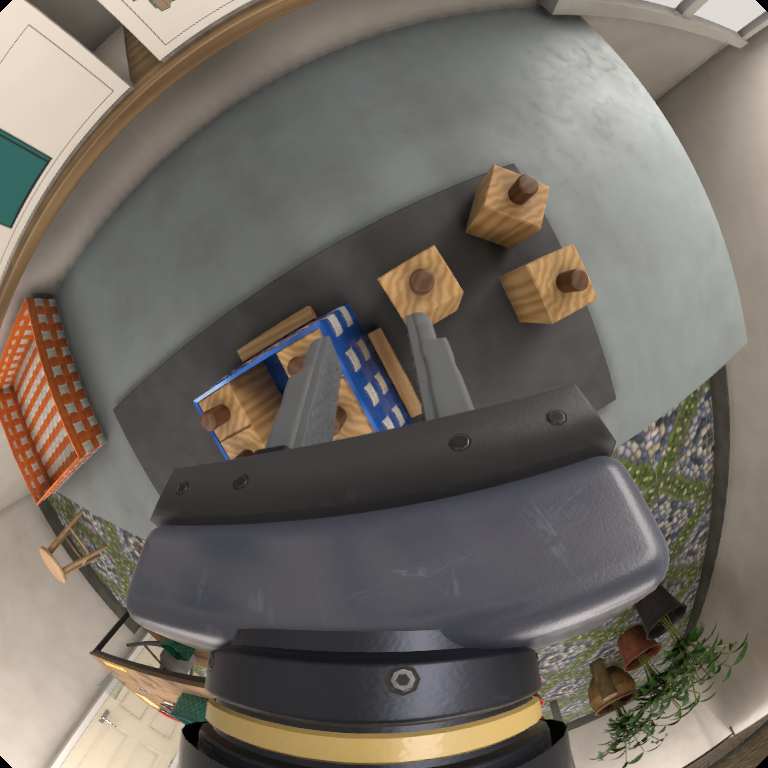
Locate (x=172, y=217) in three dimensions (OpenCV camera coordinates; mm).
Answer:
(-263, -207, 303)

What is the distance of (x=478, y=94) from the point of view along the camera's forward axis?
0.250m

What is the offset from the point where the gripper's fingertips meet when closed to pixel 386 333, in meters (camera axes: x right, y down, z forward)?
(0.008, -0.028, 0.149)

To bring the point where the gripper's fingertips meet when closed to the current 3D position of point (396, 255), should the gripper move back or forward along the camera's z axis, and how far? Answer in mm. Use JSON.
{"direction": "forward", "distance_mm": 133}

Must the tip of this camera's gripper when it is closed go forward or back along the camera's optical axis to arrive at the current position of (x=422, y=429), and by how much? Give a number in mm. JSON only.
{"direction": "back", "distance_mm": 87}

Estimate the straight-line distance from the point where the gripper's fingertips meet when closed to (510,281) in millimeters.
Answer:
169

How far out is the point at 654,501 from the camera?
3.652 ft

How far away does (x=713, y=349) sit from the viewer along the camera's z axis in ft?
0.923

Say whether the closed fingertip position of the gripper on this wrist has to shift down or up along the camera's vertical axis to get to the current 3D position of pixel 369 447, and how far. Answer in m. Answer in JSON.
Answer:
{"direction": "down", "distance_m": 0.033}

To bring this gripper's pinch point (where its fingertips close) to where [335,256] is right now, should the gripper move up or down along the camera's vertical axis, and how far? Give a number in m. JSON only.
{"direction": "up", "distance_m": 0.103}

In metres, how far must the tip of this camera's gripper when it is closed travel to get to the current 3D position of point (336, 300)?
0.163

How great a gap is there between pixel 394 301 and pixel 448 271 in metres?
0.044

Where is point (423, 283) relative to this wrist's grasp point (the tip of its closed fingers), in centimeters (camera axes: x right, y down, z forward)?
(3.0, -4.2, 3.8)

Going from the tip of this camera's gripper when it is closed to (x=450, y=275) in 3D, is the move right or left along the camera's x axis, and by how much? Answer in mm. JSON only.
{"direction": "right", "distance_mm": 52}

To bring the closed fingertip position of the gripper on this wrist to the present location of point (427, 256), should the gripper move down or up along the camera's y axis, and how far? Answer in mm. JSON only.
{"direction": "up", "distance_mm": 69}

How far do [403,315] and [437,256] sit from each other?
0.049 metres

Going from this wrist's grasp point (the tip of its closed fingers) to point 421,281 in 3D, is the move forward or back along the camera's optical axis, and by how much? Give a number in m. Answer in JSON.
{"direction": "forward", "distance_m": 0.038}

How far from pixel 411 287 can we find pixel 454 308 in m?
0.088

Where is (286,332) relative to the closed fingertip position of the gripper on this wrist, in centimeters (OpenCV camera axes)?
(-8.8, -3.0, 14.4)

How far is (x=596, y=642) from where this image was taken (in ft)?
4.428
